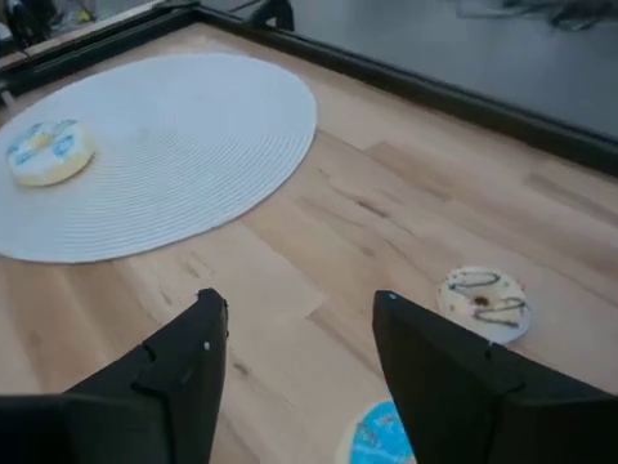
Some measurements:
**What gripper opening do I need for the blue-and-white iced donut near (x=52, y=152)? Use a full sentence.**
In reality, the blue-and-white iced donut near (x=52, y=152) is 3.0 inches wide.

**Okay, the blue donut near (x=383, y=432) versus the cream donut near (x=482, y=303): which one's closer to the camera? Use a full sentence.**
When the blue donut near (x=383, y=432) and the cream donut near (x=482, y=303) are compared by distance to the camera, the closer is the blue donut.

